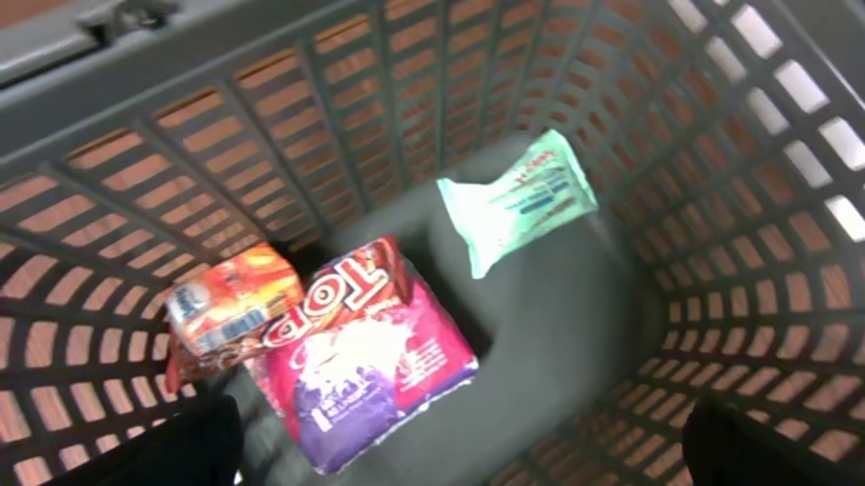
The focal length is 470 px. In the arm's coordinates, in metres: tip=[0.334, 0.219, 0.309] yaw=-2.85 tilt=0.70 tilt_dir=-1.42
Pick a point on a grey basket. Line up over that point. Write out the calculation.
Grey basket: at (789, 300)
Where the gripper would land: (417, 384)
Error right in the picture ≈ 0.217 m
Error up in the picture ≈ 0.051 m
Picture right, in the arm's axes = (cos(yaw), sin(yaw)) = (cos(-2.85), sin(-2.85)) = (-0.958, -0.287)
Picture up, in the arm's axes = (-sin(yaw), cos(yaw)) = (0.287, -0.958)
Move = error right × picture right + error up × picture up = 0.217 × (-0.958, -0.287) + 0.051 × (0.287, -0.958) = (-0.193, -0.111) m
New position = tip + move = (0.334, 0.219) + (-0.193, -0.111) = (0.141, 0.108) m
Length of the move = √((-0.193)² + (-0.111)²) = 0.223 m
Lined up before the move (within 0.02 m)? 0.223 ≥ 0.02, so no
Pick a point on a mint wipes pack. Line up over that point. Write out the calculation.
Mint wipes pack: at (506, 212)
Where the gripper would land: (417, 384)
Error right in the picture ≈ 0.067 m
Error up in the picture ≈ 0.131 m
Picture right, in the arm's axes = (cos(yaw), sin(yaw)) = (cos(-2.85), sin(-2.85)) = (-0.958, -0.287)
Picture up, in the arm's axes = (-sin(yaw), cos(yaw)) = (0.287, -0.958)
Move = error right × picture right + error up × picture up = 0.067 × (-0.958, -0.287) + 0.131 × (0.287, -0.958) = (-0.027, -0.145) m
New position = tip + move = (0.334, 0.219) + (-0.027, -0.145) = (0.307, 0.074) m
Length of the move = √((-0.027)² + (-0.145)²) = 0.147 m
Lined up before the move (within 0.02 m)? 0.147 ≥ 0.02, so no
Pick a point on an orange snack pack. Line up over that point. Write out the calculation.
Orange snack pack: at (246, 290)
Where the gripper would land: (417, 384)
Error right in the picture ≈ -0.108 m
Error up in the picture ≈ 0.057 m
Picture right, in the arm's axes = (cos(yaw), sin(yaw)) = (cos(-2.85), sin(-2.85)) = (-0.958, -0.287)
Picture up, in the arm's axes = (-sin(yaw), cos(yaw)) = (0.287, -0.958)
Move = error right × picture right + error up × picture up = -0.108 × (-0.958, -0.287) + 0.057 × (0.287, -0.958) = (0.120, -0.024) m
New position = tip + move = (0.334, 0.219) + (0.120, -0.024) = (0.454, 0.195) m
Length of the move = √(0.120² + (-0.024)²) = 0.122 m
Lined up before the move (within 0.02 m)? 0.122 ≥ 0.02, so no
